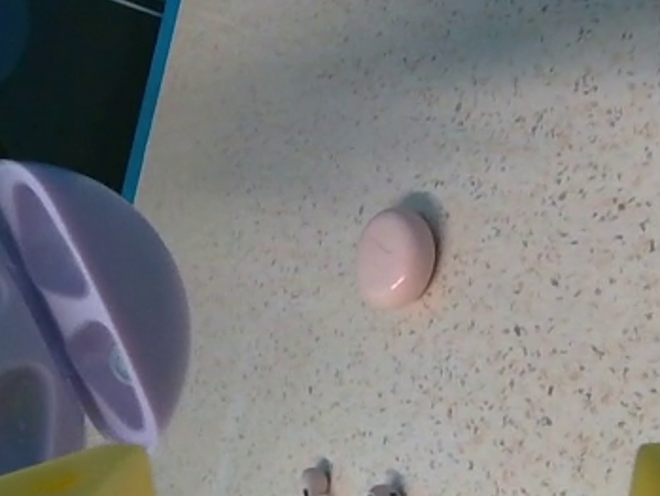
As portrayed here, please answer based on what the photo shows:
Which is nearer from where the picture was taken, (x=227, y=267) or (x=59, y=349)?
(x=59, y=349)

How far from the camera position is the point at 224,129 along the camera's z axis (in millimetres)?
594

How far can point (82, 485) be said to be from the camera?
3.23 inches

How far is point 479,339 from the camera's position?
1.057ft

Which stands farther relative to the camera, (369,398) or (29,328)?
(369,398)

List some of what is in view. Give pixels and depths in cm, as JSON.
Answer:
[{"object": "pink case", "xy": [399, 260], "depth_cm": 34.9}, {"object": "lid", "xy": [103, 311], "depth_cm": 10.9}]

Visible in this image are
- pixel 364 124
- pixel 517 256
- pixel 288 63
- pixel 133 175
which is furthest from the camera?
pixel 133 175

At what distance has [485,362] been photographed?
317 mm

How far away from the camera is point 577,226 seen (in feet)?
0.943

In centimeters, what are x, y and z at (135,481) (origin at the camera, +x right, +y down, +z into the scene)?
(-2.3, 2.8, 9.1)

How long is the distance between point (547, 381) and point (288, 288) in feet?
0.692

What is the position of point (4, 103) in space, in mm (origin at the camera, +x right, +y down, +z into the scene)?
(-322, -144, 747)

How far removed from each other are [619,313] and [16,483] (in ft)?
0.754

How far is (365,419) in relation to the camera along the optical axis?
0.378 metres

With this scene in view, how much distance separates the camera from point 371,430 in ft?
1.224

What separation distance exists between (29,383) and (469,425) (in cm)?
23.5

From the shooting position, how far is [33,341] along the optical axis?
117 mm

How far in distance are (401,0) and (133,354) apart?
1.155 feet
